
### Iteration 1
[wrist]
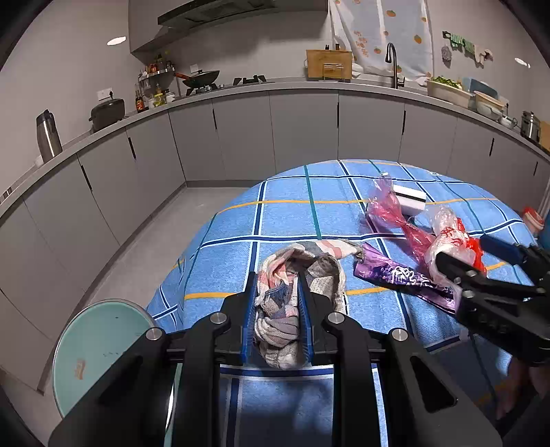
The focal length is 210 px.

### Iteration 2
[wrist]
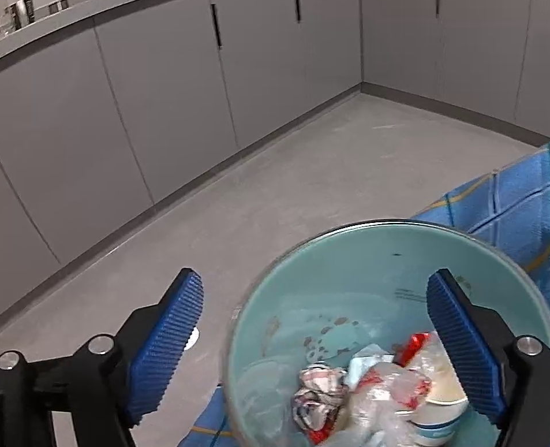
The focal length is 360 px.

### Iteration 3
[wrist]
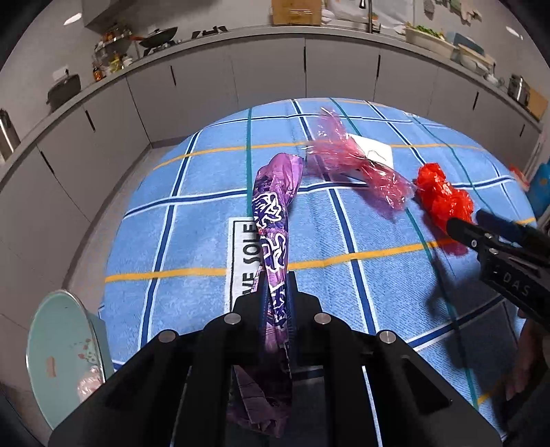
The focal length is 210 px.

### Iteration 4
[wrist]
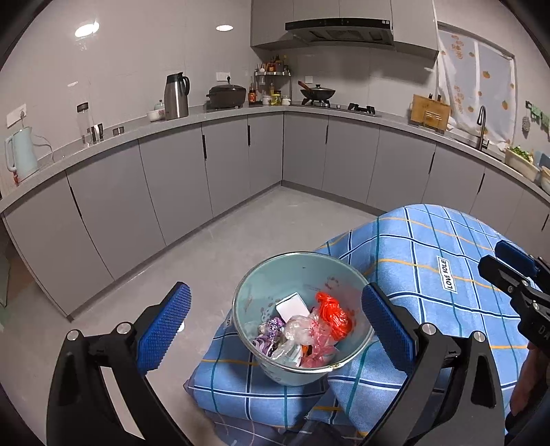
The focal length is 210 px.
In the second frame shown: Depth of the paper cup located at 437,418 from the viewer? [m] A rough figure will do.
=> ~0.27 m
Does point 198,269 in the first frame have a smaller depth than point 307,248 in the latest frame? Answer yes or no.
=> yes
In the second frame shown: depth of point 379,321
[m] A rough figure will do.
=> ~0.35 m
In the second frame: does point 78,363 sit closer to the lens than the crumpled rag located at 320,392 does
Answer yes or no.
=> yes
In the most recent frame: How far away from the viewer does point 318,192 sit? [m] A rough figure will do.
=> ~1.85 m
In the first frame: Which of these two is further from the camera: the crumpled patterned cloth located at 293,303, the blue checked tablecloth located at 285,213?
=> the blue checked tablecloth
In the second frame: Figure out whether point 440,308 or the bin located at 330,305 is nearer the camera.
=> point 440,308
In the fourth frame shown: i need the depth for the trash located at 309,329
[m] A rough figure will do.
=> ~0.32 m
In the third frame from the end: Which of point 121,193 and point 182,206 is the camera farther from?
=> point 182,206
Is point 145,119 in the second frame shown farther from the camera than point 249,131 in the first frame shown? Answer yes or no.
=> no
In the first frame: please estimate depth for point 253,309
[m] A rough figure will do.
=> ~0.10 m
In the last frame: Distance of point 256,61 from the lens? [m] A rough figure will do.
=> ~1.79 m
